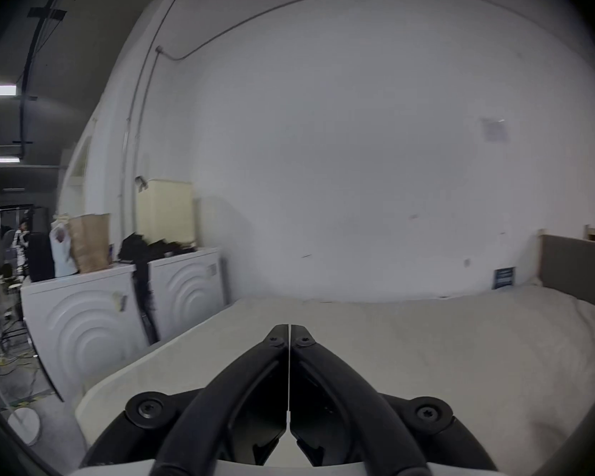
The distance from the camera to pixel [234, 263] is 143.7 cm.
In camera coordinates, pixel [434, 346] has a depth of 53.9 cm.
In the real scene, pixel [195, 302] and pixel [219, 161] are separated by 103.7 cm, point to point.
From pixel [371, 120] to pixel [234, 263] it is 133.6 cm.
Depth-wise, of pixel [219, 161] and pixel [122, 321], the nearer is pixel [122, 321].
